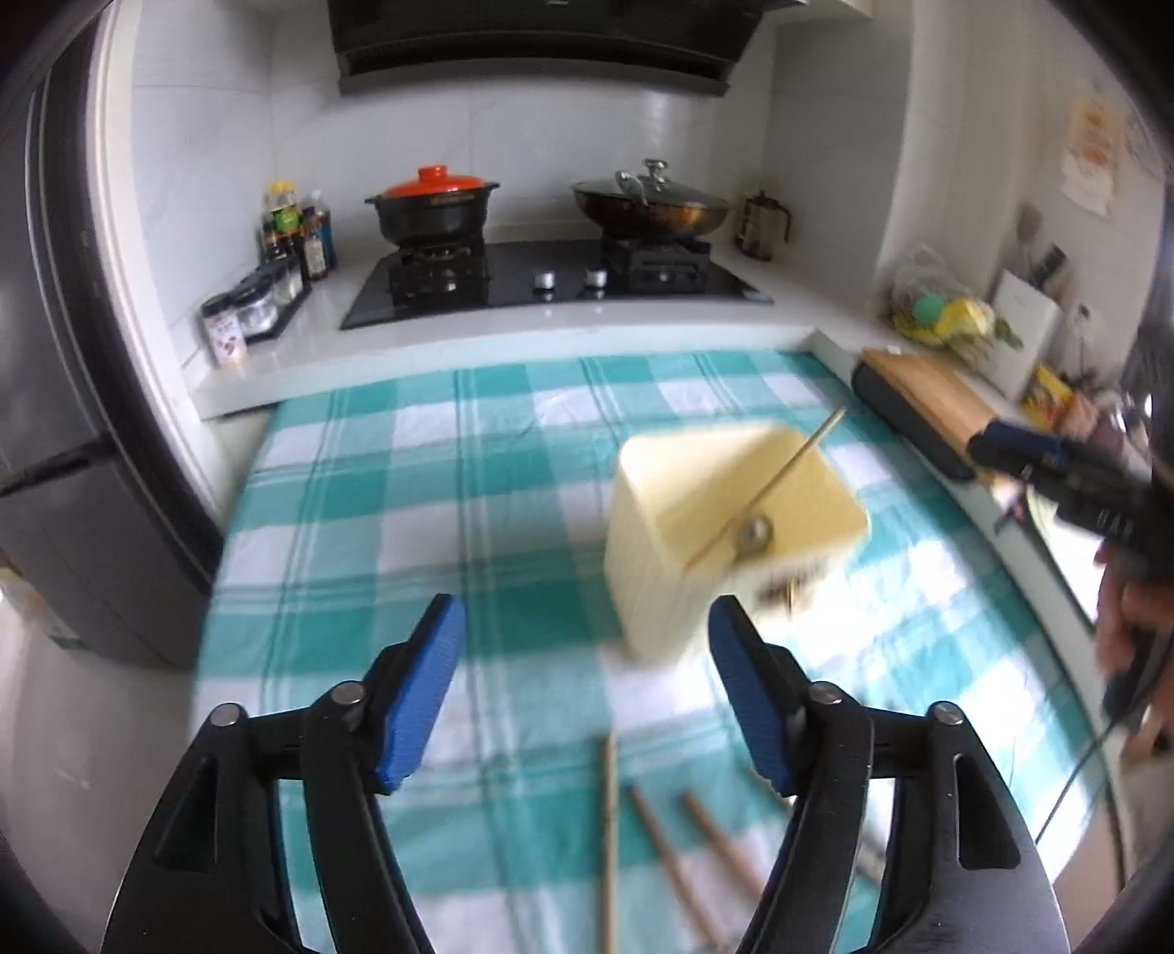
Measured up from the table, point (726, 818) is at 0.0 inches.
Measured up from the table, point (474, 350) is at 1.3 inches.
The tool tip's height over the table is 8.1 inches.
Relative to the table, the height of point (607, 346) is 0.9 inches.
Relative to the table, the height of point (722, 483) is 3.0 inches.
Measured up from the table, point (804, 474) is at 4.2 inches.
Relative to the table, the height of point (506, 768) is 0.0 inches.
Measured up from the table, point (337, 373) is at 1.3 inches.
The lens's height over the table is 12.7 inches.
